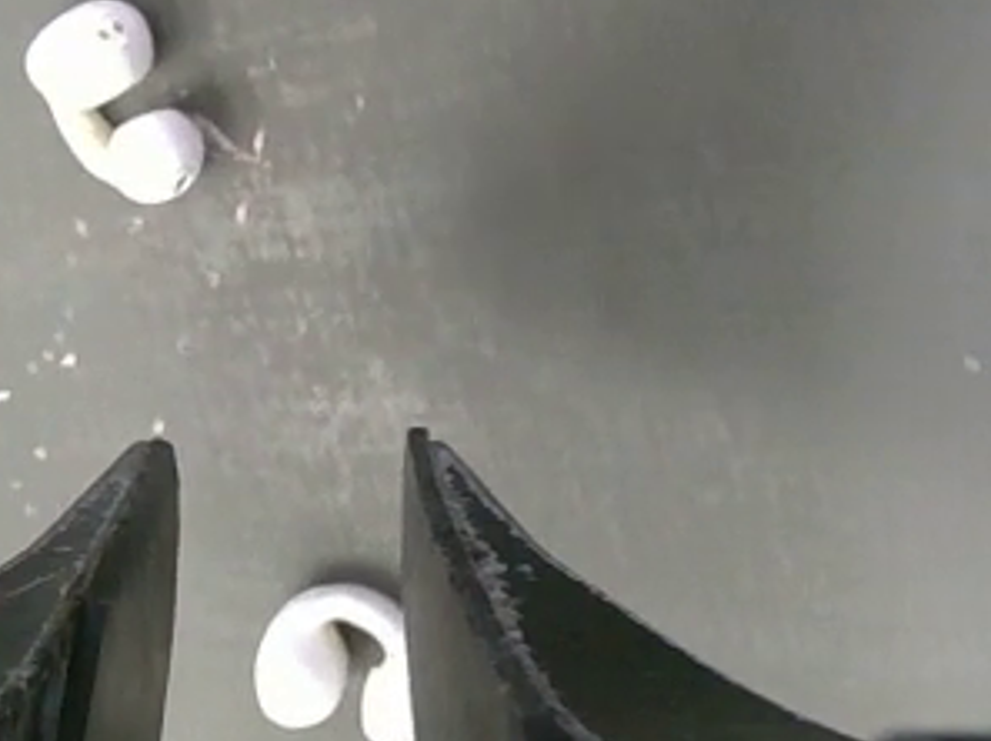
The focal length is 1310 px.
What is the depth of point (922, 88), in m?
0.137
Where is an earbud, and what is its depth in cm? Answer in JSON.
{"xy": [91, 55], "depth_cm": 16.7}
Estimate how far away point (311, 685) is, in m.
0.198
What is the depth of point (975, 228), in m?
0.140
